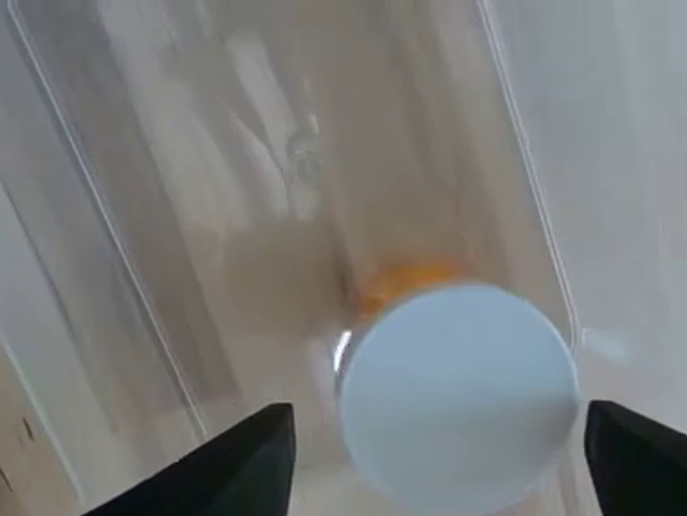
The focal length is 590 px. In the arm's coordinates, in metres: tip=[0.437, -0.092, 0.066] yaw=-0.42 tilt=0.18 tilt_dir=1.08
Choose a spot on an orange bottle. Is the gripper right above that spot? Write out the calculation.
Orange bottle: at (457, 397)
Going straight down, the gripper lands at: (449, 423)
Error right in the image ≈ -0.001 m
Error up in the image ≈ 0.009 m
Image right, in the arm's axes = (cos(yaw), sin(yaw)) = (cos(-0.42), sin(-0.42)) = (0.913, -0.408)
Image up, in the arm's axes = (-sin(yaw), cos(yaw)) = (0.408, 0.913)
Move = error right * image right + error up * image up = -0.001 * (0.913, -0.408) + 0.009 * (0.408, 0.913) = (0.003, 0.009) m
Target = tip + move = (0.437, -0.092) + (0.003, 0.009) = (0.440, -0.083) m
Distance to move = sqrt(0.003^2 + 0.009^2) = 0.009 m
Lined up (within 0.02 m)? 0.009 < 0.02, so yes
